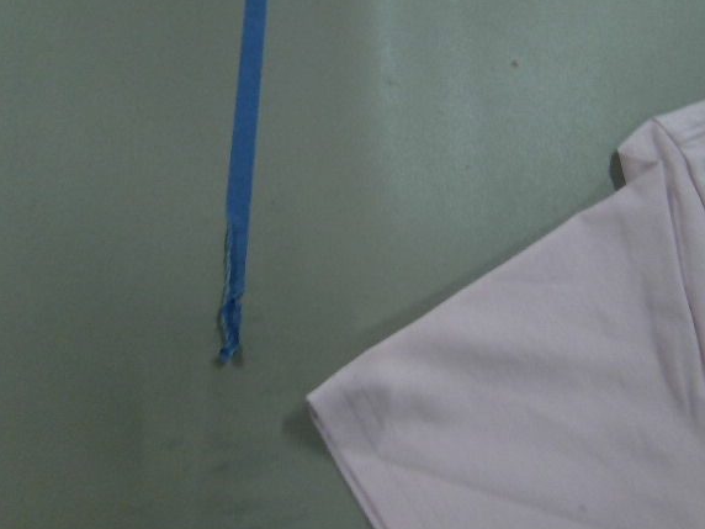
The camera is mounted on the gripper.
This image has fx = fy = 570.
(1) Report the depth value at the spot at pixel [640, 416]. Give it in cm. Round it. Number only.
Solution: 23
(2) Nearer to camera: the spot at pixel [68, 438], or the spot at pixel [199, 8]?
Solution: spot at pixel [68, 438]
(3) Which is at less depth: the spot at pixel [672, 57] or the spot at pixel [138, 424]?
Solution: spot at pixel [138, 424]
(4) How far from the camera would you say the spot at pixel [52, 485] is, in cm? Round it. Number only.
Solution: 20
